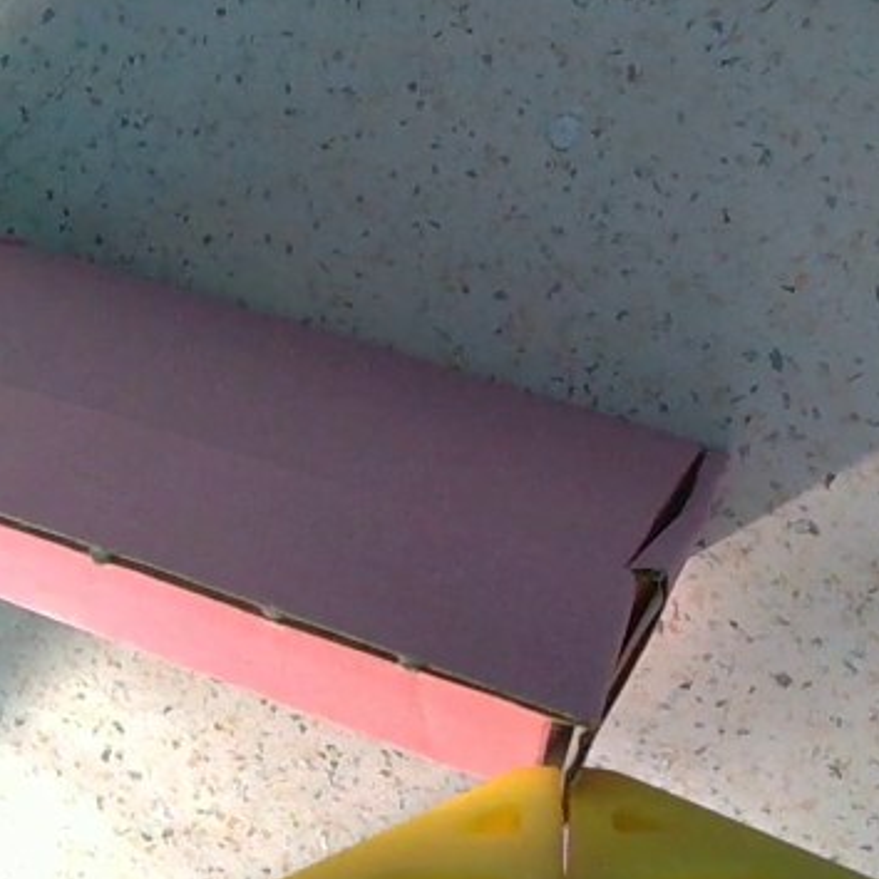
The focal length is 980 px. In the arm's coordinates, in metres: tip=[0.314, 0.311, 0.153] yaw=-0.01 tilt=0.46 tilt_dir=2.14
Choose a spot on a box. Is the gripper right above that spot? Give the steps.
Box: pixel (254, 477)
Where the gripper would land: (725, 562)
Error right in the image ≈ -0.049 m
Error up in the image ≈ 0.030 m
Image right, in the arm's axes = (cos(yaw), sin(yaw)) = (cos(-0.01), sin(-0.01)) = (1.000, -0.010)
Image up, in the arm's axes = (-sin(yaw), cos(yaw)) = (0.010, 1.000)
Move = error right · image right + error up · image up = -0.049 · (1.000, -0.010) + 0.030 · (0.010, 1.000) = (-0.049, 0.030) m
New position = tip + move = (0.314, 0.311) + (-0.049, 0.030) = (0.265, 0.341) m
Length of the move = √((-0.049)² + 0.030²) = 0.057 m
Lined up (within 0.02 m)? 0.057 ≥ 0.02, so no
